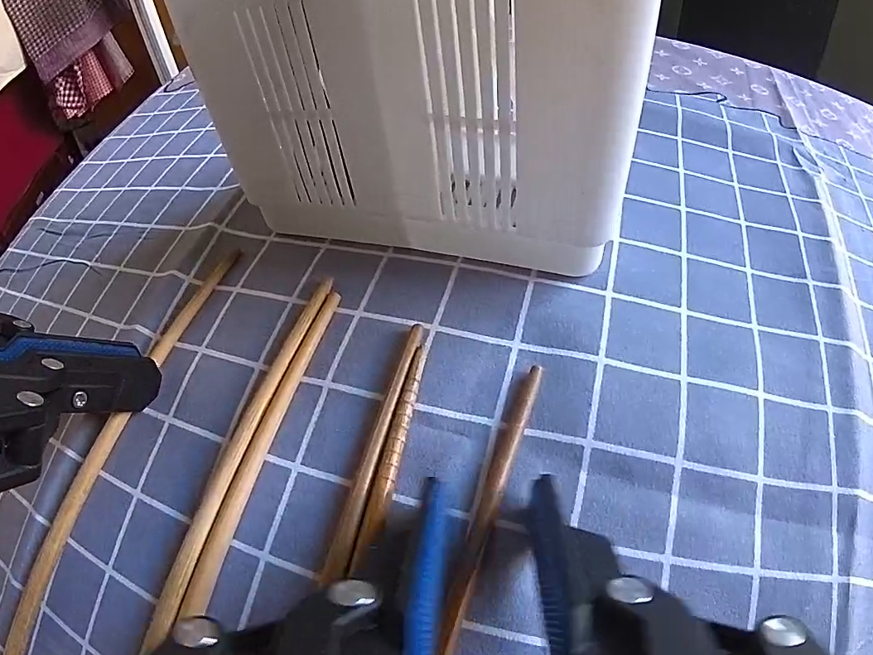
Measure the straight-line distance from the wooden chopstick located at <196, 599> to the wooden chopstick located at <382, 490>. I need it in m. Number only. 0.063
